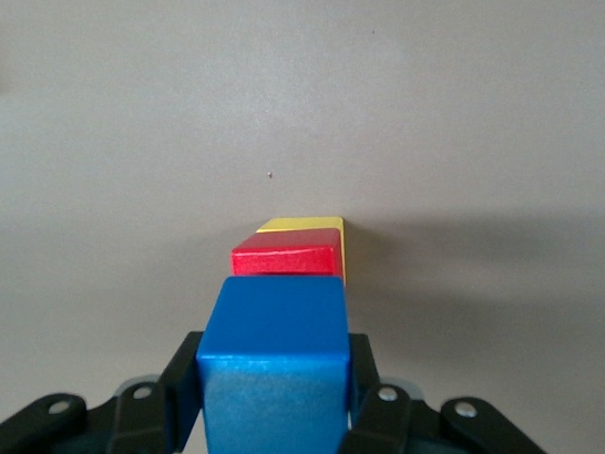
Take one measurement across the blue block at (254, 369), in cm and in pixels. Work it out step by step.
Physical span ≈ 4.6 cm
Edge pixels: (200, 369), (348, 369)
Span in the image = 348 − 200 = 148 px
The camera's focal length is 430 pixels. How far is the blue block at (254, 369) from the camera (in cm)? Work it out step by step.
Depth = focal length × physical span / span in the image = 430 × 4.6 / 148 = 13.4 cm
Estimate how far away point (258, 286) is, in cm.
17.3
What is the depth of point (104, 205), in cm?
31.2
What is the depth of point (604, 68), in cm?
26.2
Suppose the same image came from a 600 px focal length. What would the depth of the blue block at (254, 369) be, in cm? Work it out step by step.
Depth = focal length × physical span / span in the image = 600 × 4.6 / 148 = 18.6 cm
